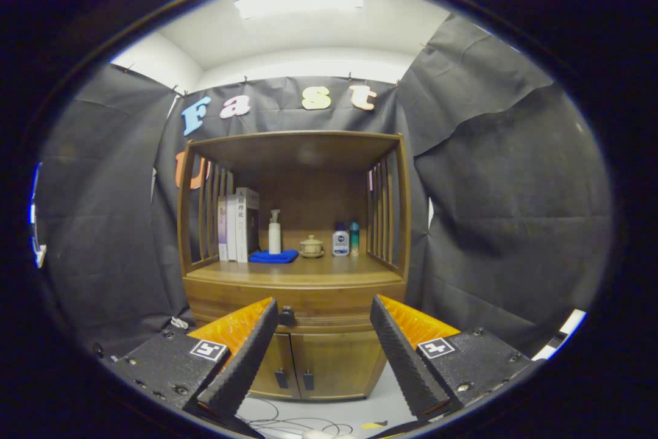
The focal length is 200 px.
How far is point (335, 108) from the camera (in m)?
1.086
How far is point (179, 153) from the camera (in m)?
0.975
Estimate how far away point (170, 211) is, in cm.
99.6
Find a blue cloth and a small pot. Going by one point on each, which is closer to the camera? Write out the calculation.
Blue cloth: at (261, 256), depth ≈ 62.7 cm
Small pot: at (312, 244), depth ≈ 70.3 cm
Depths: 62.7 < 70.3
Closer to the camera: blue cloth
